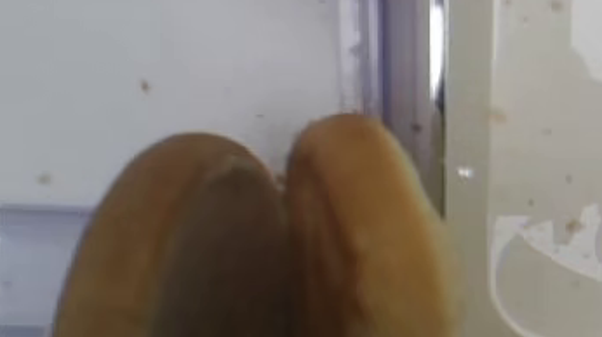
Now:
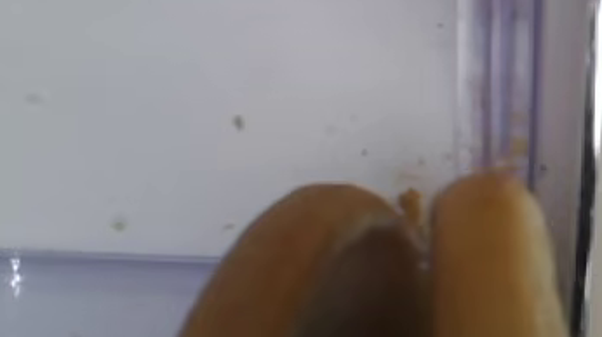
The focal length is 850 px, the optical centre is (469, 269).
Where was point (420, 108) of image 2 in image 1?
[307, 74]
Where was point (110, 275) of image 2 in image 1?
[39, 224]
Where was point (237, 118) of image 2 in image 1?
[143, 82]
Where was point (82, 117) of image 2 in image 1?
[10, 82]
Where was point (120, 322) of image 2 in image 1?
[50, 267]
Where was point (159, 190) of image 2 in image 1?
[80, 147]
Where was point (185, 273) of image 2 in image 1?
hidden
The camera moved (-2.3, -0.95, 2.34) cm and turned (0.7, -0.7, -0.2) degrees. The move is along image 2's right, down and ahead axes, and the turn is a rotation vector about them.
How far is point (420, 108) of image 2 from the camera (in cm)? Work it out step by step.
Match in image 1: (307, 74)
Lens distortion: small
Without the rotation = (307, 74) rotated by (-0.7, 0.7, 0.2) degrees = (319, 85)
Shift in x = 319 - 420 = -101 px
Pixels from centre = 319 - 469 = -150 px
Depth = (focal length * move right - pixels from centre * move ahead) / shift = (850 * (-2.3) - (-150) * 2.34) / (-101) = (-1955 - (-351)) / (-101) = -1604 / (-101) = 15.9 cm
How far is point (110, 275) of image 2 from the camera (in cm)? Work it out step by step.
Match in image 1: (39, 224)
Lens distortion: small
Without the rotation = (39, 224) rotated by (-0.7, 0.7, 0.2) degrees = (52, 233)
Shift in x = 52 - 110 = -58 px
Pixels from centre = 52 - 469 = -417 px
Depth = (focal length * move right - pixels from centre * move ahead) / shift = (850 * (-2.3) - (-417) * 2.34) / (-58) = (-1955 - (-975.78)) / (-58) = -979.22 / (-58) = 16.9 cm
